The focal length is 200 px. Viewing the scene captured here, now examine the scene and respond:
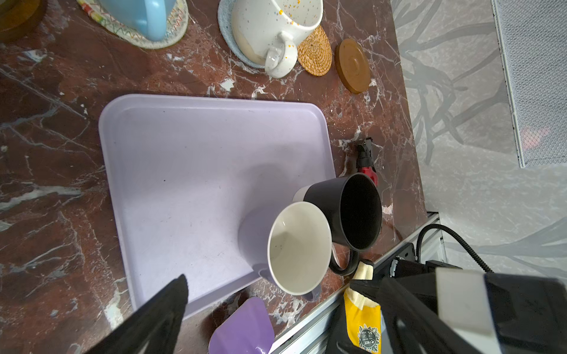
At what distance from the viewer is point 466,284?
0.10 metres

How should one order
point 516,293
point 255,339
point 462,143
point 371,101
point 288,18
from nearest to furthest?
point 516,293, point 288,18, point 255,339, point 371,101, point 462,143

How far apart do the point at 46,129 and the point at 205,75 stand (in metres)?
0.16

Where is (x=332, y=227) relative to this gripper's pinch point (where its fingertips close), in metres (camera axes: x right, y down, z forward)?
(0.059, 0.005, 0.137)

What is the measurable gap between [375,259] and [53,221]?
0.49 metres

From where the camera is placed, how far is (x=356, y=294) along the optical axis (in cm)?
33.9

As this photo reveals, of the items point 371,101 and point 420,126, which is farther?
point 420,126

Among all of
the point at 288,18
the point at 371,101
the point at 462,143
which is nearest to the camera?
the point at 288,18

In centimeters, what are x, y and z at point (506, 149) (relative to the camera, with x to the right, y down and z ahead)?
(56.5, -6.4, 50.3)

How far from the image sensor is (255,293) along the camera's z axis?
0.27 metres

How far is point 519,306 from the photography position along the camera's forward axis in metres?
0.09

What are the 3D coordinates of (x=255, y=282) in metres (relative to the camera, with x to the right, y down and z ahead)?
(-0.037, 0.134, 0.269)

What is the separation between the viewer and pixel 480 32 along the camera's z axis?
1.673 ft

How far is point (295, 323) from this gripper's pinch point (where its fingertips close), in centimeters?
25.9

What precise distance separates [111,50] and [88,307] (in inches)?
9.15

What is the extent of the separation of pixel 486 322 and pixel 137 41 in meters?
0.34

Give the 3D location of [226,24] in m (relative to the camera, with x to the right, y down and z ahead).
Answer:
(-0.077, -0.195, 0.273)

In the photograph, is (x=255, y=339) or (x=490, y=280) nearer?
(x=490, y=280)

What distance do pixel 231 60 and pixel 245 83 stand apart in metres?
0.03

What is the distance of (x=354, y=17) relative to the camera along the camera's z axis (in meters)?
0.47

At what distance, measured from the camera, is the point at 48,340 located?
0.535 ft

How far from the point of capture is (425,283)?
0.552 feet

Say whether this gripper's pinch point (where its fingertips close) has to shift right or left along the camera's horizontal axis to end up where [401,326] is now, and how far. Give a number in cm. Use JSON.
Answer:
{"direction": "right", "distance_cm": 4.9}

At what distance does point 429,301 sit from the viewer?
15.9cm

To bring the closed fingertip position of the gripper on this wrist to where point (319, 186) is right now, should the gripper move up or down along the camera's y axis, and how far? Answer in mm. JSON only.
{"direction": "up", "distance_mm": 37}

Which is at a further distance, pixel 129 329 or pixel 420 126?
pixel 420 126

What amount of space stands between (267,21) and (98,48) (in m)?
0.17
